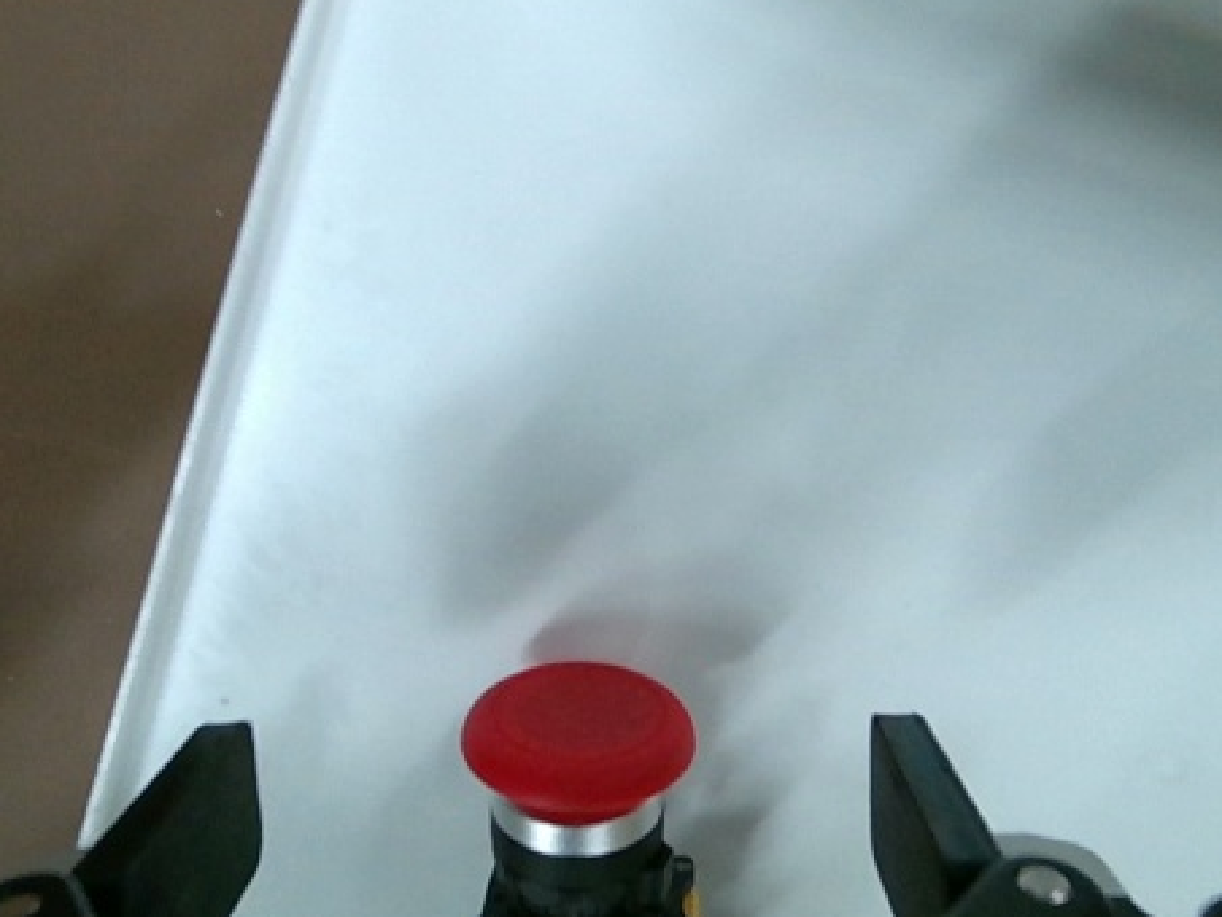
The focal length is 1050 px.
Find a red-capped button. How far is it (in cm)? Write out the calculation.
Pixel: (575, 743)
Edge pixels: (462, 743), (694, 743)
Size in the image = 694 − 462 = 232 px
Actual size ≈ 3.9 cm
Distance from the camera = focal length × actual size ÷ size in the image = 1050 × 3.9 ÷ 232 = 17.7 cm
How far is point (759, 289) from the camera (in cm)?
18.2
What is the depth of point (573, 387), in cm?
18.6
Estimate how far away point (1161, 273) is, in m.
0.181
